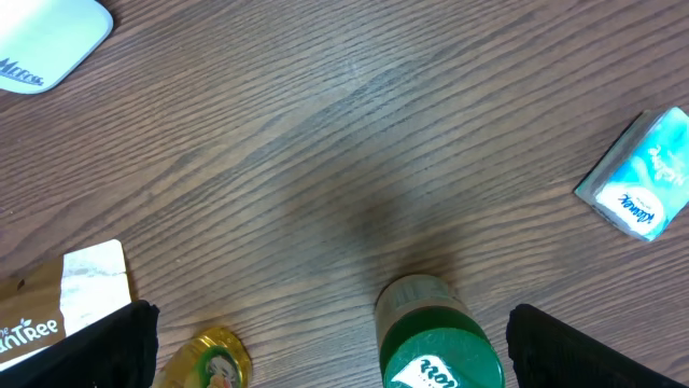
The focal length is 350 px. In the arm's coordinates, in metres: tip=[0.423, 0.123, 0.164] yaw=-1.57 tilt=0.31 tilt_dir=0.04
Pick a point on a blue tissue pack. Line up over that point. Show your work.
Blue tissue pack: at (641, 177)
Going straight down, the gripper lands at: (345, 212)
Error right in the picture ≈ 0.191 m
Error up in the picture ≈ 0.031 m
Picture right, in the arm's axes = (cos(yaw), sin(yaw)) = (cos(-1.57), sin(-1.57)) = (0.001, -1.000)
Picture up, in the arm's axes = (-sin(yaw), cos(yaw)) = (1.000, 0.001)
Move = error right * picture right + error up * picture up = 0.191 * (0.001, -1.000) + 0.031 * (1.000, 0.001) = (0.031, -0.191) m
New position = tip + move = (0.423, 0.123) + (0.031, -0.191) = (0.454, -0.068) m
Distance to move = sqrt(0.031^2 + (-0.191)^2) = 0.193 m
Lined up before moving (within 0.02 m)? 0.193 >= 0.02, so no
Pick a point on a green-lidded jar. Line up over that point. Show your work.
Green-lidded jar: at (436, 344)
Going straight down, the gripper lands at: (345, 212)
Error right in the picture ≈ 0.049 m
Error up in the picture ≈ -0.054 m
Picture right, in the arm's axes = (cos(yaw), sin(yaw)) = (cos(-1.57), sin(-1.57)) = (0.001, -1.000)
Picture up, in the arm's axes = (-sin(yaw), cos(yaw)) = (1.000, 0.001)
Move = error right * picture right + error up * picture up = 0.049 * (0.001, -1.000) + (-0.054) * (1.000, 0.001) = (-0.054, -0.049) m
New position = tip + move = (0.423, 0.123) + (-0.054, -0.049) = (0.369, 0.074) m
Distance to move = sqrt((-0.054)^2 + (-0.049)^2) = 0.073 m
Lined up before moving (within 0.02 m)? 0.073 >= 0.02, so no
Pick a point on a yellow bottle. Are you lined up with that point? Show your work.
Yellow bottle: at (209, 363)
Going straight down, the gripper lands at: (345, 212)
Error right in the picture ≈ -0.091 m
Error up in the picture ≈ -0.099 m
Picture right, in the arm's axes = (cos(yaw), sin(yaw)) = (cos(-1.57), sin(-1.57)) = (0.001, -1.000)
Picture up, in the arm's axes = (-sin(yaw), cos(yaw)) = (1.000, 0.001)
Move = error right * picture right + error up * picture up = -0.091 * (0.001, -1.000) + (-0.099) * (1.000, 0.001) = (-0.099, 0.091) m
New position = tip + move = (0.423, 0.123) + (-0.099, 0.091) = (0.324, 0.214) m
Distance to move = sqrt((-0.099)^2 + 0.091^2) = 0.134 m
Lined up (within 0.02 m)? 0.134 >= 0.02, so no
